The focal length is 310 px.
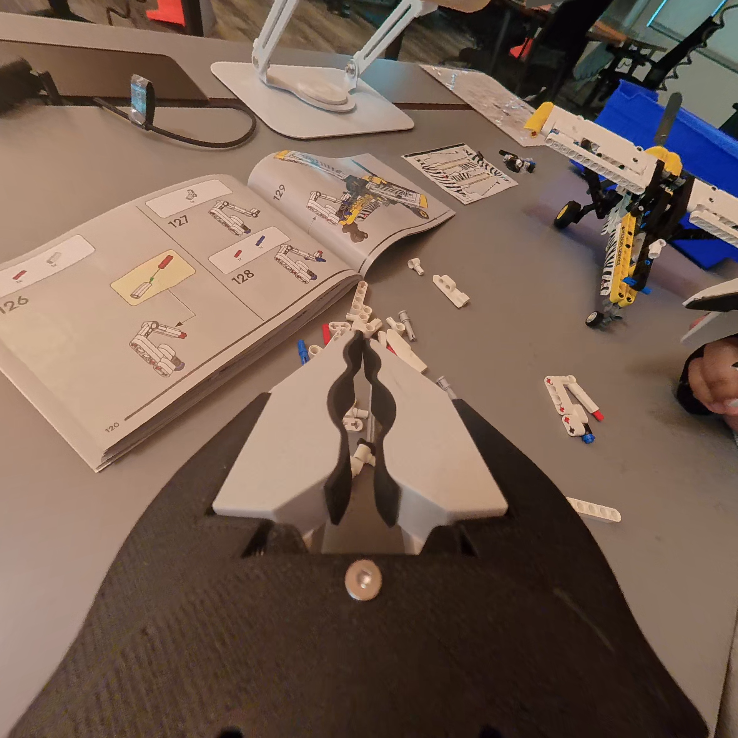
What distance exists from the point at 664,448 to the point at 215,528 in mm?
315

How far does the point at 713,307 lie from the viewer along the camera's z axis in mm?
175

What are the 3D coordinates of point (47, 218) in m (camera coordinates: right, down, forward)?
(-0.205, -0.096, 0.197)

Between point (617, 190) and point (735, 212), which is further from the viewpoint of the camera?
point (617, 190)

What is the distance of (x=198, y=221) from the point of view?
0.199 m

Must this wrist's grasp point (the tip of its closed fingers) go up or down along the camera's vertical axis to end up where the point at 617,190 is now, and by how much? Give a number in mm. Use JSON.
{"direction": "up", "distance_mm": 184}

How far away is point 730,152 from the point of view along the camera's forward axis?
381mm

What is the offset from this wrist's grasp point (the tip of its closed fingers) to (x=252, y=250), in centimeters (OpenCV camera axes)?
(-7.5, -6.2, 4.7)

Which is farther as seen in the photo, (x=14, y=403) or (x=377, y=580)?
(x=14, y=403)

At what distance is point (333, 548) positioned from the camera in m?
0.146

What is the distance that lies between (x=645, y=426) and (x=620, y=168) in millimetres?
237

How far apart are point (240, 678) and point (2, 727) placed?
133 millimetres

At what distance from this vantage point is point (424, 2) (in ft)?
1.089

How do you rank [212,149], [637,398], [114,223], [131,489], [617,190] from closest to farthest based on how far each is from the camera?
1. [131,489]
2. [114,223]
3. [637,398]
4. [212,149]
5. [617,190]

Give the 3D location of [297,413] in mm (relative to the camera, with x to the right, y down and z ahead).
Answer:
(-21, 13, 89)

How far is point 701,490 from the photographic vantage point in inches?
8.92

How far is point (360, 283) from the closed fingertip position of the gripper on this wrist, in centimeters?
9.5

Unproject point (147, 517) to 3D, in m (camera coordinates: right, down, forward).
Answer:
(-0.045, 0.030, 0.063)

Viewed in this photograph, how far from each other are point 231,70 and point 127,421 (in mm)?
444

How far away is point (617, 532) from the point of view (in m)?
0.191

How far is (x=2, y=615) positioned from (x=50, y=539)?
0.024 metres

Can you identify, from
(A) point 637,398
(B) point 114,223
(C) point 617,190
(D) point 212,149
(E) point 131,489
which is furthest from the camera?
(C) point 617,190

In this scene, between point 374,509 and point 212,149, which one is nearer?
point 374,509

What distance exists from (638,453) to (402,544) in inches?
7.82

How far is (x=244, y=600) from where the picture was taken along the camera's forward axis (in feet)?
0.156

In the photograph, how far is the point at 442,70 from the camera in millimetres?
613

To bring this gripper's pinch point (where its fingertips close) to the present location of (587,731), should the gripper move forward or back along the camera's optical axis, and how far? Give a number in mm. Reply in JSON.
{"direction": "back", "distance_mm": 116}
